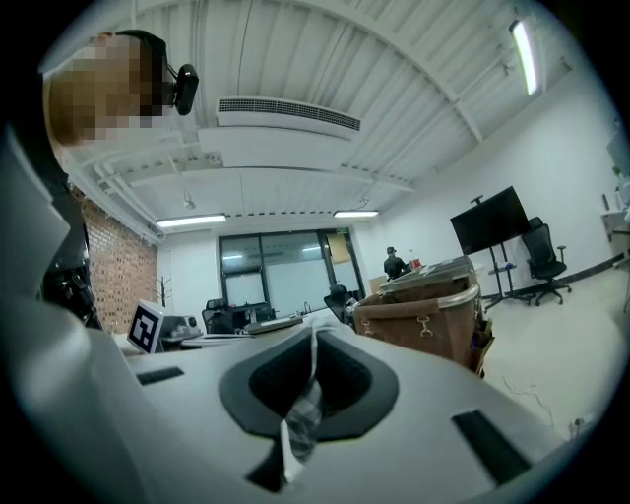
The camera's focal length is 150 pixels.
Quick check: how far is the point at (444, 216) from the point at (440, 301)?
A. 3.4 m
B. 7.0 m
A.
In this photo, does the point at (440, 301) lie less than 0.21 m from the point the shot was taken from?
A. Yes
B. No
B.
What's the camera depth reading for the point at (409, 196)?
A. 3.2 m
B. 1.8 m
C. 10.1 m
D. 5.7 m
A.
So how far away from us is the point at (226, 212) in this picture?
A. 2.8 m
B. 1.5 m
A.
In this image, is the point at (444, 216) over 1.2 m away from the camera?
A. Yes
B. No
A.
How far from the point at (177, 207) is the point at (197, 168)?
A. 1.3 m
B. 5.0 m
C. 2.5 m
A.
Could you estimate how far the point at (177, 207) is from the camera?
A. 2.1 m
B. 1.4 m
A.
Looking at this photo, what's the depth of the point at (400, 204)?
A. 3.5 m
B. 6.6 m
A.
